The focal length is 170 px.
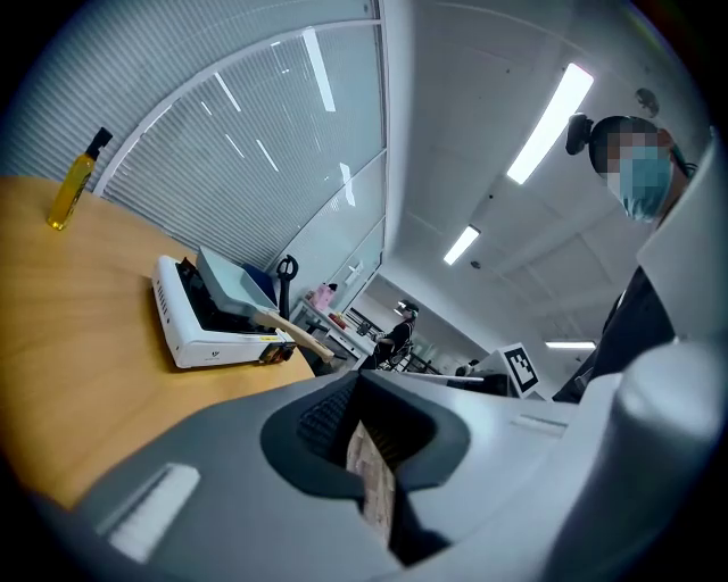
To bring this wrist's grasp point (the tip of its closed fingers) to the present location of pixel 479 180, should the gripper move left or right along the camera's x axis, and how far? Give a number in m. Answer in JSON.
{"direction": "right", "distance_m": 1.626}

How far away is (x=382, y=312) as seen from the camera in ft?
14.237

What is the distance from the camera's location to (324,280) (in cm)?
214.9

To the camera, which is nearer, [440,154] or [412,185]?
[440,154]

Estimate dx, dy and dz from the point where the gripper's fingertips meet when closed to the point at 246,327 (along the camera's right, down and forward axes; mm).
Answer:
(-259, 28, 217)

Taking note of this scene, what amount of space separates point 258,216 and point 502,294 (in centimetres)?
441.1

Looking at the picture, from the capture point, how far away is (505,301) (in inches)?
128.28

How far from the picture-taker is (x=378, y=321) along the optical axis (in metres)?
4.264

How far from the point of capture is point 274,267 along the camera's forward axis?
1.236m

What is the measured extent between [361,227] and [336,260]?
0.522 meters

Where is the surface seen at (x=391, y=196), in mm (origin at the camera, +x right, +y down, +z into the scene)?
(397, -1273, 2126)

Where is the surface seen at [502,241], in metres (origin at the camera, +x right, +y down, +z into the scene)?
(2.396, -0.839, 2.411)

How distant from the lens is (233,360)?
27.4 cm

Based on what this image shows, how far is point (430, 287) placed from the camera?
4129 mm

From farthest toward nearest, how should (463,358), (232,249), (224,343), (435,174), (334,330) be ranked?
1. (463,358)
2. (435,174)
3. (334,330)
4. (232,249)
5. (224,343)

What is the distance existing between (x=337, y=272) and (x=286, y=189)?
1.467 metres

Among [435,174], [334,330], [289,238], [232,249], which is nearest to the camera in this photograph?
[232,249]

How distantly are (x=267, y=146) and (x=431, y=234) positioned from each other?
311.2cm

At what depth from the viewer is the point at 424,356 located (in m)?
4.098

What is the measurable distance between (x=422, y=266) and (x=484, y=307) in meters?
1.914

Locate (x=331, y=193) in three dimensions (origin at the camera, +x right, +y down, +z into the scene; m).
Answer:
(-0.247, -0.779, 1.264)

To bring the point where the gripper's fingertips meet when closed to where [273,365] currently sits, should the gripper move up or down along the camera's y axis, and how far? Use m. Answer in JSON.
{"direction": "down", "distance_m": 0.150}

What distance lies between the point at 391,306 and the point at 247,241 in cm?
379.2

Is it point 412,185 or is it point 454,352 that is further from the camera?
point 454,352

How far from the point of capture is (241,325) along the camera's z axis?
1.042 feet

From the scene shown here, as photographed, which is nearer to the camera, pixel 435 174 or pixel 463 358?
pixel 435 174

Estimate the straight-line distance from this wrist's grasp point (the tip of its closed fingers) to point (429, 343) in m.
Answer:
4.631
